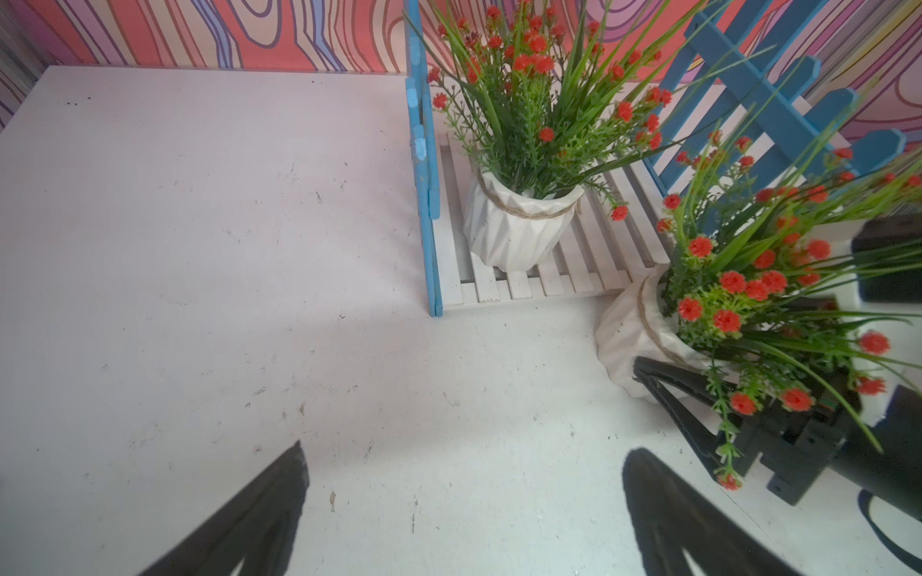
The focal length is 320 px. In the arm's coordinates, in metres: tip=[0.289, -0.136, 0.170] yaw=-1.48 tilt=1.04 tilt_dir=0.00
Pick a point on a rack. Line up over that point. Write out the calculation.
Rack: at (423, 174)
Spot straight below the gripper: (427, 486)
Gap right in the picture ≈ -0.018 m
Gap up in the picture ≈ 0.118 m
Picture right, in the arm's axes = (cos(yaw), sin(yaw)) = (cos(-1.48), sin(-1.48)) = (0.091, -0.996)
Picture up, in the arm's axes = (-sin(yaw), cos(yaw)) = (0.996, 0.091)
Move = gap right × picture right + gap up × picture up = -0.018 × (0.091, -0.996) + 0.118 × (0.996, 0.091) = (0.116, 0.029) m
Target = tip + move = (0.289, -0.136) + (0.116, 0.029) = (0.405, -0.107) m
Distance to move = √(0.116² + 0.029²) = 0.120 m
Lined up to begin with (within 0.02 m)? 0.120 ≥ 0.02, so no
